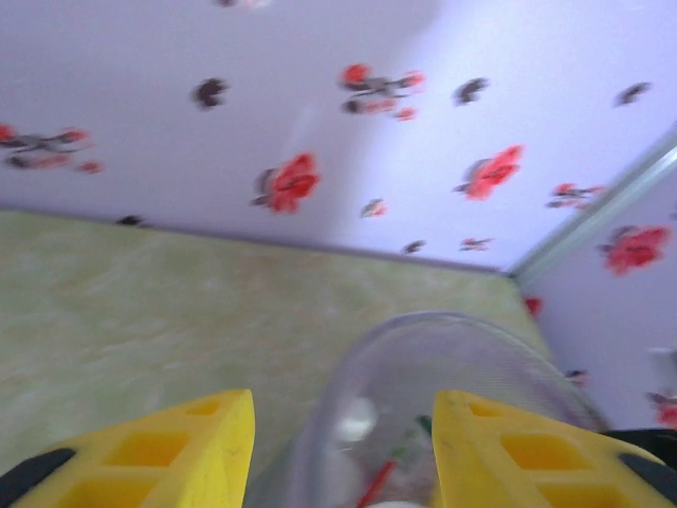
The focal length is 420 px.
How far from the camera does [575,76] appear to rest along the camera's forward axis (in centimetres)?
56.9

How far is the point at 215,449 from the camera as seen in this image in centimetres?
7.0

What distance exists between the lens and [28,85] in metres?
0.426

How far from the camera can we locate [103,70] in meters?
0.431

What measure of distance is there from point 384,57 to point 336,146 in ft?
0.435

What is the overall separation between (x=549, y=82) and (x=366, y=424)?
1.707ft

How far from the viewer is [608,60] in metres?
0.561

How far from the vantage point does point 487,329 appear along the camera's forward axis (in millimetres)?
334

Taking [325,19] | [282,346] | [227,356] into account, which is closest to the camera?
[325,19]

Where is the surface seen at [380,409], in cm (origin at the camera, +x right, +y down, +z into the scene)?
(3.3, 12.4, 33.1)

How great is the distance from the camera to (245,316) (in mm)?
569

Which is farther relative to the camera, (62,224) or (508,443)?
(62,224)

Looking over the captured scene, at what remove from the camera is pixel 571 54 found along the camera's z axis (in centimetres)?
54.1

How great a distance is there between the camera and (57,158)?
0.495 meters

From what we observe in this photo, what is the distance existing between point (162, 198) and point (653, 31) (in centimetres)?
69.1

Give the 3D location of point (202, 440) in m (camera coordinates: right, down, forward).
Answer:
(-0.022, 0.031, 0.068)

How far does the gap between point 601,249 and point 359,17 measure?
2.167ft

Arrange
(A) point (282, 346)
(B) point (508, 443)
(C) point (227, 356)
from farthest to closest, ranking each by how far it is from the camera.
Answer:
1. (A) point (282, 346)
2. (C) point (227, 356)
3. (B) point (508, 443)

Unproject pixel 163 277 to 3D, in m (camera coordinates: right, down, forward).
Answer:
(-0.233, 0.032, 0.551)

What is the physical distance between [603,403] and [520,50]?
65.5 centimetres

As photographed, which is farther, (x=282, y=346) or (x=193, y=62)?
(x=282, y=346)

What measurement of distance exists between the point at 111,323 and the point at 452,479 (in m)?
0.497

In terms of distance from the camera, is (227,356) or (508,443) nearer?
(508,443)
